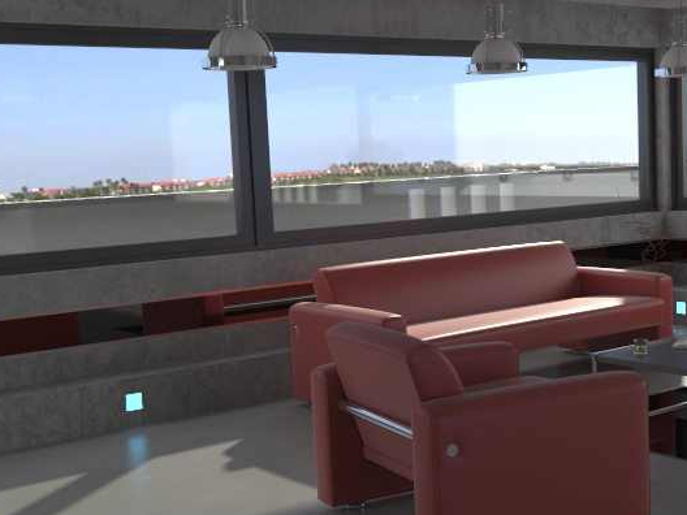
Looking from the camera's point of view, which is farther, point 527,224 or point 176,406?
point 527,224

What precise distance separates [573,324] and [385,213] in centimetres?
198

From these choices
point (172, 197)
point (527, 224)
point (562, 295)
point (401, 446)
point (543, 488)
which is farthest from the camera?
point (527, 224)

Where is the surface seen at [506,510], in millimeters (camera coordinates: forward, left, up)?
(4381, -626, -974)

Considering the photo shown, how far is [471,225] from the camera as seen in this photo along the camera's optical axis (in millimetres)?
9220

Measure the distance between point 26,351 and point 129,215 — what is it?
110 cm

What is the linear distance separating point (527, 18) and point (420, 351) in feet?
18.3

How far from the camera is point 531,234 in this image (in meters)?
9.50

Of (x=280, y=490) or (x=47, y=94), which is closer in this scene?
(x=280, y=490)

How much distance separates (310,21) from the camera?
26.9 feet

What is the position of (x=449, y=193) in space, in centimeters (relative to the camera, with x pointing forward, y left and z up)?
(917, -85, 51)

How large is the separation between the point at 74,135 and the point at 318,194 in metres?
1.83

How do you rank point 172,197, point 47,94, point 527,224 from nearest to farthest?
point 47,94 < point 172,197 < point 527,224

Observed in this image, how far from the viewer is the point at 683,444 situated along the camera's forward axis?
19.7ft

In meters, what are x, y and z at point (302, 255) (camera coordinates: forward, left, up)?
(8.25, 0.28, 0.01)

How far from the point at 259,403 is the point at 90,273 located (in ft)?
4.47

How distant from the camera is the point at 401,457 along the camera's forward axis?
15.9 ft

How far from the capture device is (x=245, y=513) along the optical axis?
5.33 meters

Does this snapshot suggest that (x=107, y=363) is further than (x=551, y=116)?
No

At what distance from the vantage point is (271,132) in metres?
8.23

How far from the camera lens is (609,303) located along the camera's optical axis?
7.76 meters

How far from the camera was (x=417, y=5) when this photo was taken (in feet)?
28.6

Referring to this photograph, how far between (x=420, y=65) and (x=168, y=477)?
13.8 ft
